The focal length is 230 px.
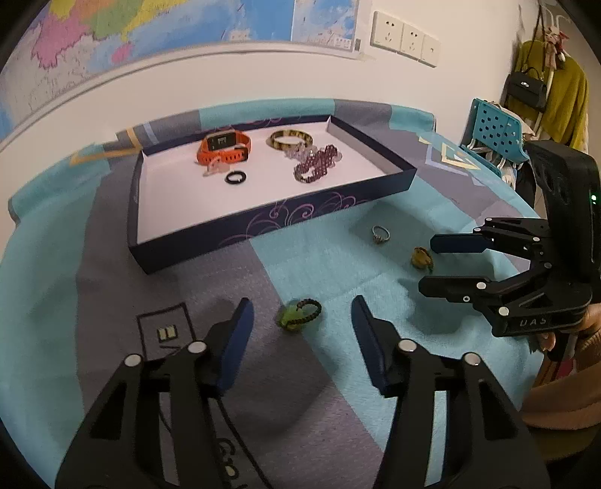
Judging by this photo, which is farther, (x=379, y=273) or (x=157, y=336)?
(x=379, y=273)

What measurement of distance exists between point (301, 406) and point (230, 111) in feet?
1.28

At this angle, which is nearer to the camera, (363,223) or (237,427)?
(237,427)

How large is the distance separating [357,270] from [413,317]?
57 millimetres

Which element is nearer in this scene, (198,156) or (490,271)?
(490,271)

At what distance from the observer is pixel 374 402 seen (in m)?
0.11

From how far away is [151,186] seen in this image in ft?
0.72

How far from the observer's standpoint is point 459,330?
0.14m

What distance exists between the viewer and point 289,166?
0.27m

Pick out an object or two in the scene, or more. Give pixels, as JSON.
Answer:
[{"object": "dark red bead bracelet", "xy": [315, 167]}, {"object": "gold bangle", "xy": [289, 138]}, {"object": "black ring", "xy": [235, 177]}, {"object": "orange watch", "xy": [223, 149]}, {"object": "blue chair", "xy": [492, 127]}, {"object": "black cord", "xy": [298, 316]}]

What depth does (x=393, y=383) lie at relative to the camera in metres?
0.06

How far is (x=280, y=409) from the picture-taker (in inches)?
4.04

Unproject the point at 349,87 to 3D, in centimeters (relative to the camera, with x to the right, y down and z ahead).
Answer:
(9.8, -32.2, 39.5)

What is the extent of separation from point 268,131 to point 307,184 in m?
0.13

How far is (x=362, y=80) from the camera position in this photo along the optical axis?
39.2cm

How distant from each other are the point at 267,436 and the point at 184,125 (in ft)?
1.27

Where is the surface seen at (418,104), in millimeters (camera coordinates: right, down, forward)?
(322, -384, 496)

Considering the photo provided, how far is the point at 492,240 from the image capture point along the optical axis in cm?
15.4
